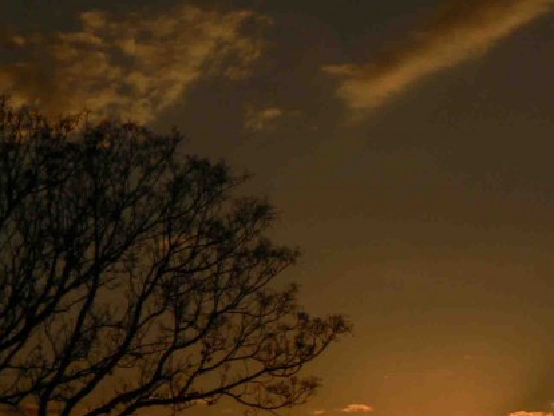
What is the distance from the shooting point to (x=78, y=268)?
90.6 ft

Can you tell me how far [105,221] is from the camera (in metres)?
28.2

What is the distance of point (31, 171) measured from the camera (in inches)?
1074

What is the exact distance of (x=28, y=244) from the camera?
88.4 feet

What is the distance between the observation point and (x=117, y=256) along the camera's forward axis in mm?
28240

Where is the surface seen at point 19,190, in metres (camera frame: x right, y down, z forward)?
(-6.58, -0.42, 27.09)

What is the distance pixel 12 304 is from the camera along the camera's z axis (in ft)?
87.2

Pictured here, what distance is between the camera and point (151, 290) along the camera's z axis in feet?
94.8

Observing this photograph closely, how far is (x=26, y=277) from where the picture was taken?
26806 millimetres

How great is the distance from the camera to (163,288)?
28932 millimetres
